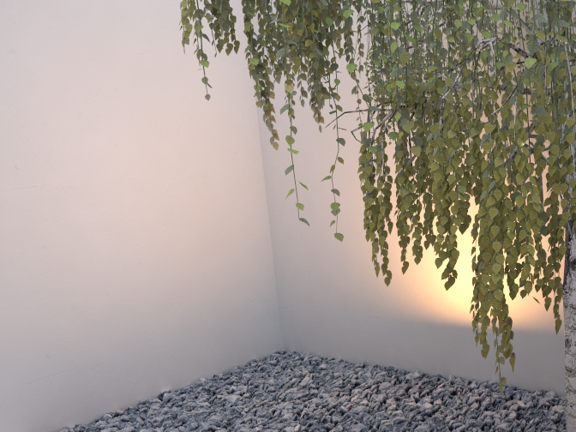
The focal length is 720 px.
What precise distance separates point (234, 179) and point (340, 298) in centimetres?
93

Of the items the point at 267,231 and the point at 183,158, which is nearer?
the point at 183,158

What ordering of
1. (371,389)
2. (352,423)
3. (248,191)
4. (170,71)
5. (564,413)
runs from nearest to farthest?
(564,413) → (352,423) → (371,389) → (170,71) → (248,191)

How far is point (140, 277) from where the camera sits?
161 inches

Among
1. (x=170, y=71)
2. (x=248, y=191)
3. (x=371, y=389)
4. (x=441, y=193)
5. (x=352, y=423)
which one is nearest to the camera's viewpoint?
(x=441, y=193)

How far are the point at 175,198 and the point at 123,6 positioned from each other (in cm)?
98

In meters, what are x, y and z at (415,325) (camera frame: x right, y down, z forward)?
(0.66, 0.58, 3.80)

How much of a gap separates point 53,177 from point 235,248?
104cm

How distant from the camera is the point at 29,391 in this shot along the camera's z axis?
374 cm

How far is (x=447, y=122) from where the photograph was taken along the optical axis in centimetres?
158

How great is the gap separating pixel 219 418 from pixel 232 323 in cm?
88

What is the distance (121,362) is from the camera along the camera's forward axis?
4014mm

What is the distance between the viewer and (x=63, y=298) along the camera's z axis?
3.84 m

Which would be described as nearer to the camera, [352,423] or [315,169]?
[352,423]

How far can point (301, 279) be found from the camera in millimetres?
4448

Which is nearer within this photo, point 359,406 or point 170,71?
point 359,406

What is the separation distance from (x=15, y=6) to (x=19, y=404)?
178cm

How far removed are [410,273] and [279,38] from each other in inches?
74.3

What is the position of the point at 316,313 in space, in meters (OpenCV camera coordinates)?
(0.17, 0.58, 4.38)

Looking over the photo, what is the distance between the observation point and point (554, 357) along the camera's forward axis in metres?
3.16

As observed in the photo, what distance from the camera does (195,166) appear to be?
4280mm

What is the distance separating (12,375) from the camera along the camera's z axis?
3.70 m

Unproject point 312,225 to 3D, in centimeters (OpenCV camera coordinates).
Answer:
(14, 6, 431)
